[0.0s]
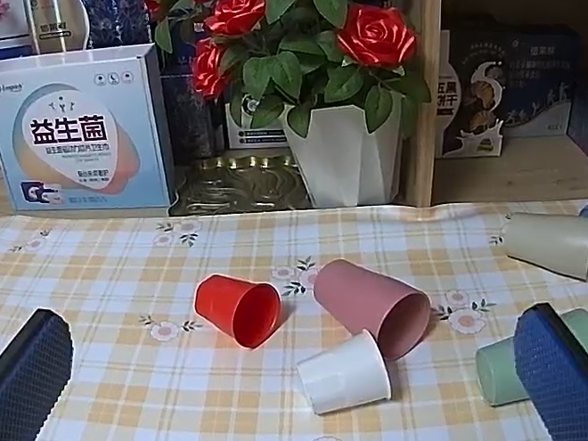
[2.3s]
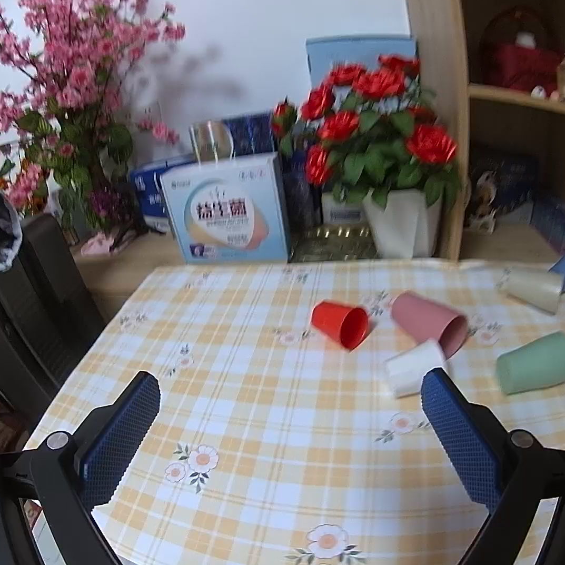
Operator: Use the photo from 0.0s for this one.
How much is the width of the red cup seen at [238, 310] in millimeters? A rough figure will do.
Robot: About 60 millimetres, judging by the image.
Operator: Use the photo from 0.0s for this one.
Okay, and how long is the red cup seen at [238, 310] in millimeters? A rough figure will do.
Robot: 88 millimetres.
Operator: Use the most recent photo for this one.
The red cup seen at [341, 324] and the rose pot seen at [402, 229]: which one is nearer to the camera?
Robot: It looks like the red cup is nearer.
